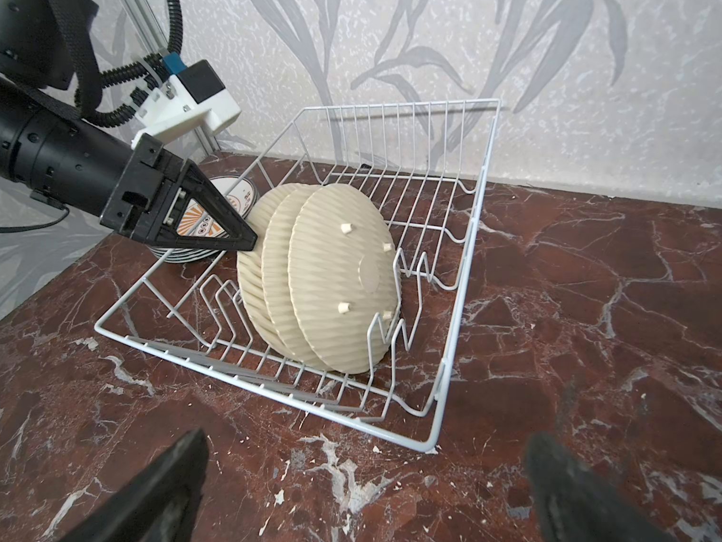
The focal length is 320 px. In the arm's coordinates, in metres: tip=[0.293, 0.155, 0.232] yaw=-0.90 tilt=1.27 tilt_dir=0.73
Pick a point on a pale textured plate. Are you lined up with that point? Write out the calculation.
Pale textured plate: at (339, 266)
Spot straight below the gripper: below the picture
Offset right in the picture ~ -0.044 m
Offset up in the picture ~ 0.176 m
Picture right, in the arm's axes = (cos(yaw), sin(yaw)) = (cos(-0.90), sin(-0.90)) = (0.622, -0.783)
Picture up, in the arm's axes = (-sin(yaw), cos(yaw)) = (0.783, 0.622)
Move = offset right * picture right + offset up * picture up = -0.044 * (0.622, -0.783) + 0.176 * (0.783, 0.622) = (0.110, 0.144) m
Goal = tip + move = (0.293, 0.155) + (0.110, 0.144) = (0.403, 0.299) m
Length of the move = sqrt(0.110**2 + 0.144**2) = 0.181 m
Lined up (within 0.02 m)? 0.181 >= 0.02, so no
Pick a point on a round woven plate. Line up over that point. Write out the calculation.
Round woven plate: at (260, 217)
Spot straight below the gripper: below the picture
Offset right in the picture ~ -0.110 m
Offset up in the picture ~ 0.204 m
Picture right, in the arm's axes = (cos(yaw), sin(yaw)) = (cos(-0.90), sin(-0.90)) = (0.622, -0.783)
Picture up, in the arm's axes = (-sin(yaw), cos(yaw)) = (0.783, 0.622)
Move = offset right * picture right + offset up * picture up = -0.110 * (0.622, -0.783) + 0.204 * (0.783, 0.622) = (0.091, 0.213) m
Goal = tip + move = (0.293, 0.155) + (0.091, 0.213) = (0.384, 0.368) m
Length of the move = sqrt(0.091**2 + 0.213**2) = 0.232 m
Lined up before moving (within 0.02 m)? 0.232 >= 0.02, so no
